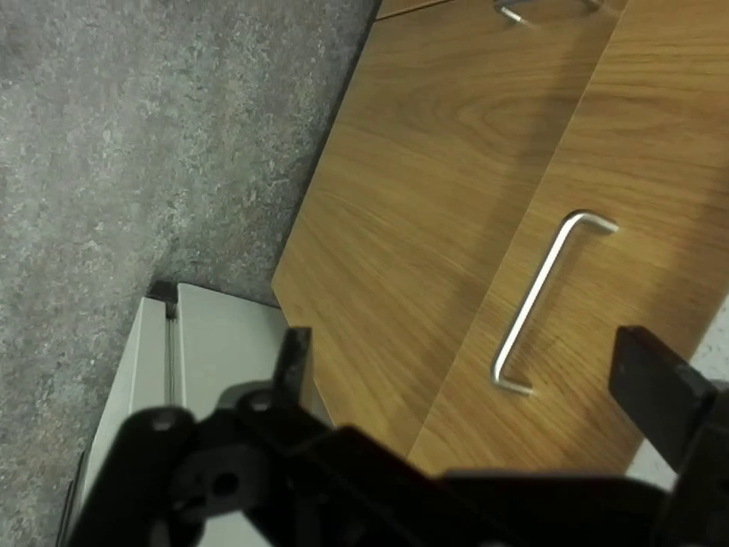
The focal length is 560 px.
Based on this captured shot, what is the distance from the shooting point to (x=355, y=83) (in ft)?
2.74

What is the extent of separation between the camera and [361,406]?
50.0 cm

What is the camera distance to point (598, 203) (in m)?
0.31

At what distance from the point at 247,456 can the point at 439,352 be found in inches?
12.49

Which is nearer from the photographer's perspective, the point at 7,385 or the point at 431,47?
the point at 431,47

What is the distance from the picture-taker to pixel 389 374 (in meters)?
0.47

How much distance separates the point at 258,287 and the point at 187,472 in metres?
0.94

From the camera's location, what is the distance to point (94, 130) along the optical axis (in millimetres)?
879

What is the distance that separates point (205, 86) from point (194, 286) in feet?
1.09

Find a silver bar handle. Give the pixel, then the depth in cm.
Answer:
(534, 295), 30.8 cm

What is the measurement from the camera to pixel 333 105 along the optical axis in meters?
0.97

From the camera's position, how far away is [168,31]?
0.86 meters

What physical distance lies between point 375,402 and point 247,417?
14.85 inches

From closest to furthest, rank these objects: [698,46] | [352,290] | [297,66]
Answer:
[698,46] → [352,290] → [297,66]

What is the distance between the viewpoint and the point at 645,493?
0.305 feet

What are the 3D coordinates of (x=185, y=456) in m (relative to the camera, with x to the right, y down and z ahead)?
(-0.033, 0.033, 0.100)

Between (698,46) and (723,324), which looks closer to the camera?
(723,324)

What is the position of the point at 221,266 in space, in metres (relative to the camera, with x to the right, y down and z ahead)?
(-0.259, -0.013, 1.000)
